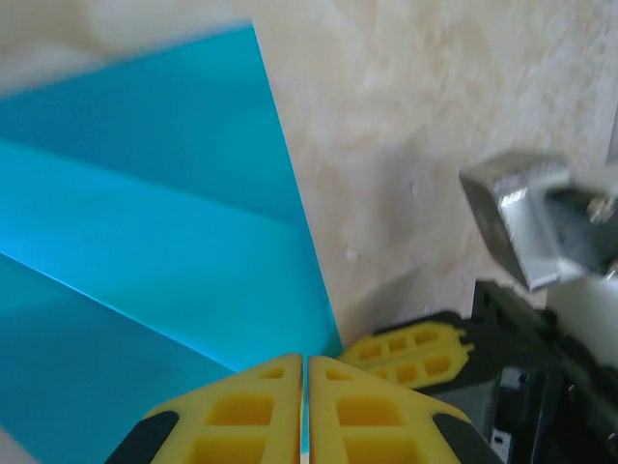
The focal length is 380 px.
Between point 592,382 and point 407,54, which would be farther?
point 407,54

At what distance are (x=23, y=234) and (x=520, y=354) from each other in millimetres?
147

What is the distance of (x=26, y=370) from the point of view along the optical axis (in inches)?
3.41

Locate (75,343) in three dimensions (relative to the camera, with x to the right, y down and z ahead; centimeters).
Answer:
(-5.6, 2.7, 9.3)

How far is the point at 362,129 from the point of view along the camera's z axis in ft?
0.489

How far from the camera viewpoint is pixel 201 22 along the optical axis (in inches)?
3.88

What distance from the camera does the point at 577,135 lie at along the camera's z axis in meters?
0.363

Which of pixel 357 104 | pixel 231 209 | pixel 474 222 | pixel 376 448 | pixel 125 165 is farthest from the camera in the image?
pixel 474 222

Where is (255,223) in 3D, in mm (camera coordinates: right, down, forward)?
(-15, -4, 123)

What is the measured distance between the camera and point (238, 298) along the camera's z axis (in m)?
0.124

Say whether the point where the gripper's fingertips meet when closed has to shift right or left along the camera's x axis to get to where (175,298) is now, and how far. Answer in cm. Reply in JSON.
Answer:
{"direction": "left", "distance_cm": 3.7}

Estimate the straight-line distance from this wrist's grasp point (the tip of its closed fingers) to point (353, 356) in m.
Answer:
0.073

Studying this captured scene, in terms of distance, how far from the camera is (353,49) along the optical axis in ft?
0.452

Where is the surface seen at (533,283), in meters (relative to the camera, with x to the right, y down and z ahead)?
(0.073, 0.015, 0.120)

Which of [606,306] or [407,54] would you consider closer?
[606,306]

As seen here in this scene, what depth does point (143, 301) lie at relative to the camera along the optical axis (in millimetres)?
102

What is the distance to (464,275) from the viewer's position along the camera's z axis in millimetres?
243

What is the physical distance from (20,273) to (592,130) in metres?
0.499

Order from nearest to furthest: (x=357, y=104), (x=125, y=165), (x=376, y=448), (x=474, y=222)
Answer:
(x=376, y=448)
(x=125, y=165)
(x=357, y=104)
(x=474, y=222)

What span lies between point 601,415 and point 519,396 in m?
0.022

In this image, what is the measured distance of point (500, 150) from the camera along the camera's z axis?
0.802ft

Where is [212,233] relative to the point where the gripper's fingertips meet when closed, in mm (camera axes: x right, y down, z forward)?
(-27, -35, 19)

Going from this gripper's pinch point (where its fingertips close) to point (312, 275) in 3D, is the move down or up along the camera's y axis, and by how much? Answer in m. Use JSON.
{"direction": "up", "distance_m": 0.019}

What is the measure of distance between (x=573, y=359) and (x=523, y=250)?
0.049 meters

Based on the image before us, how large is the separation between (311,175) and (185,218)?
0.161 feet

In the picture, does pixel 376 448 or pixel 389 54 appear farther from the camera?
pixel 389 54

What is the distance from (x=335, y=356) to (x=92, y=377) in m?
0.098
